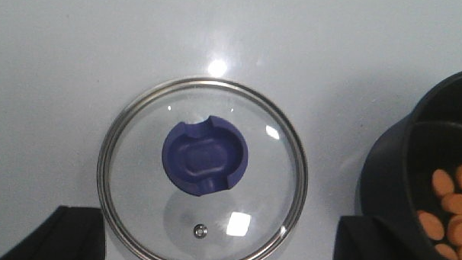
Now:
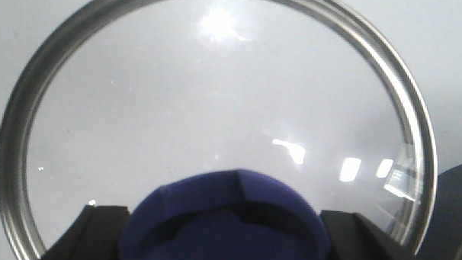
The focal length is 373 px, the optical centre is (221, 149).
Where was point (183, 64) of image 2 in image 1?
[194, 40]
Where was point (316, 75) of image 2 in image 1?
[296, 53]
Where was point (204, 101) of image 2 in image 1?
[209, 66]
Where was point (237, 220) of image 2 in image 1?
moved
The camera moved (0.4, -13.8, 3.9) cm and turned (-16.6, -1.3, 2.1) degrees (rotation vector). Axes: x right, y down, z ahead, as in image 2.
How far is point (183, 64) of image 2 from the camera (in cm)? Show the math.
Same point in image 1: (194, 40)
Lens distortion: small
Without the rotation = (194, 40) rotated by (16.6, 1.3, -2.1) degrees = (193, -91)
Disparity in y = -91 − 64 = -155 px
Pixels from centre = -91 − 149 = -240 px
Depth = (focal length × move down − pixels from centre × move ahead) / disparity = (373 × (-13.8) − (-240) × 3.9) / (-155) = (-5147.4 − (-936)) / (-155) = -4211.4 / (-155) = 27.2 cm
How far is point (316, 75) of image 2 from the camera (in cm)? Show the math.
Same point in image 1: (296, 53)
Lens distortion: small
Without the rotation = (296, 53) rotated by (16.6, 1.3, -2.1) degrees = (309, -80)
Disparity in y = -80 − 75 = -155 px
Pixels from centre = -80 − 149 = -229 px
Depth = (focal length × move down − pixels from centre × move ahead) / disparity = (373 × (-13.8) − (-229) × 3.9) / (-155) = (-5147.4 − (-893.1)) / (-155) = -4254.3 / (-155) = 27.4 cm
